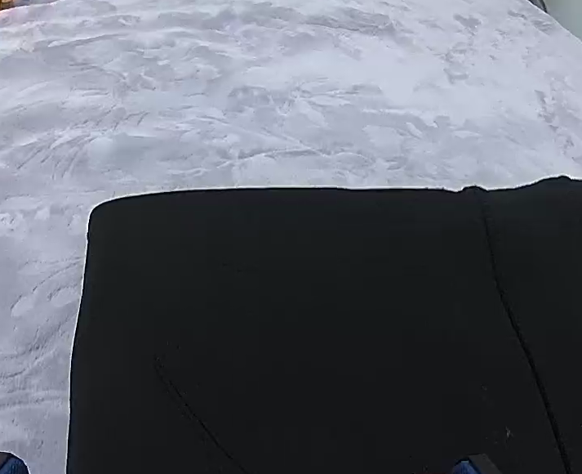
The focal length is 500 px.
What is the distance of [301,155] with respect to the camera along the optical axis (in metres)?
0.330

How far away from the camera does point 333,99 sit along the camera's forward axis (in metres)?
0.387

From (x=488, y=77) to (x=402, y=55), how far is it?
0.094m

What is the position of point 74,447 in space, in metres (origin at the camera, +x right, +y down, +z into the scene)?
(-0.066, 0.063, 0.134)

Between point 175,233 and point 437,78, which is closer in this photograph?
point 175,233

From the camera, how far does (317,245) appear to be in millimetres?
200

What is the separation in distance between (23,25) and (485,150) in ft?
1.531

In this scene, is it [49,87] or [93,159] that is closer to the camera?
[93,159]

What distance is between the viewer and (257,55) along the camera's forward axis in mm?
422

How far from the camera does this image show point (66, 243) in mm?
252

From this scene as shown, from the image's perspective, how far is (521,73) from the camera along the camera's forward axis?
20.22 inches

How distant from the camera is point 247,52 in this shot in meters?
0.421

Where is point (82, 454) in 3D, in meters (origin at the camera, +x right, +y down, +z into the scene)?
(-0.062, 0.064, 0.130)

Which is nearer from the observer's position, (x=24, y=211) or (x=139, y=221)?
(x=139, y=221)

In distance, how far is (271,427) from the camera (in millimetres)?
141

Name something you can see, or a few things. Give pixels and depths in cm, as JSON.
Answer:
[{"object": "lavender bed", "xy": [217, 79], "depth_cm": 38.3}, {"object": "black pants", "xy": [315, 342], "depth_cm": 16.6}]

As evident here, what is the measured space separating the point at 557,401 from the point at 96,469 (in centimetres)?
16.1

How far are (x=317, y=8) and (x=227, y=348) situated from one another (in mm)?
467
